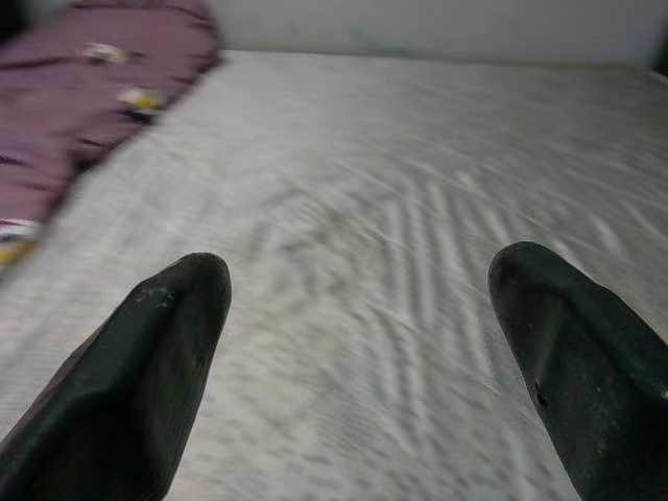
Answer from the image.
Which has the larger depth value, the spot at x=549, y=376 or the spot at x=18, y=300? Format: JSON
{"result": "spot at x=18, y=300"}

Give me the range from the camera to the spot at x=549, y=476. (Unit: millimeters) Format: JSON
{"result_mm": 316}

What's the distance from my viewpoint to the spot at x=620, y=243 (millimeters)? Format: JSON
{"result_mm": 557}

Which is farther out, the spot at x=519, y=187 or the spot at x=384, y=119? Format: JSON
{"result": "spot at x=384, y=119"}

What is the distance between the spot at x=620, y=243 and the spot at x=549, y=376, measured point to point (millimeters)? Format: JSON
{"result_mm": 586}

